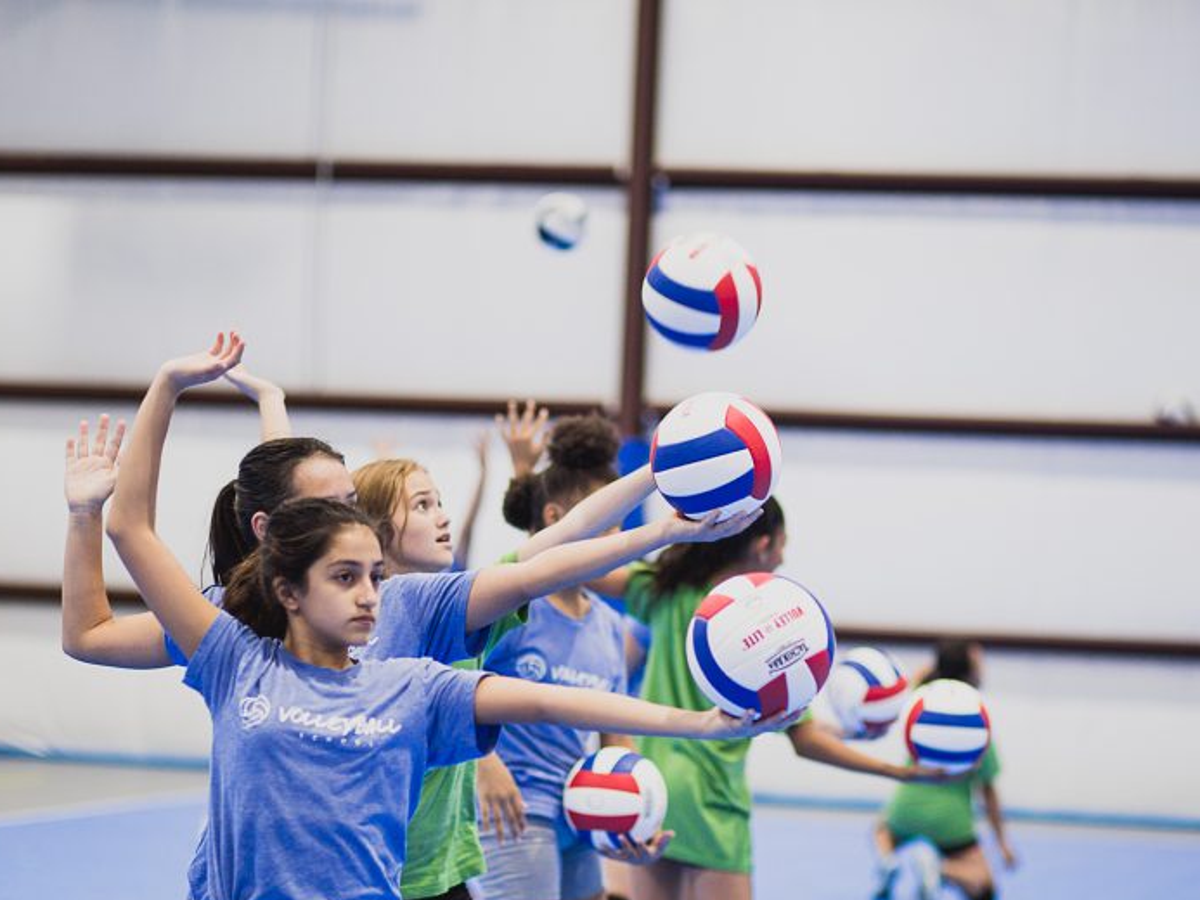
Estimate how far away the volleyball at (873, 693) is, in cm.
651.6
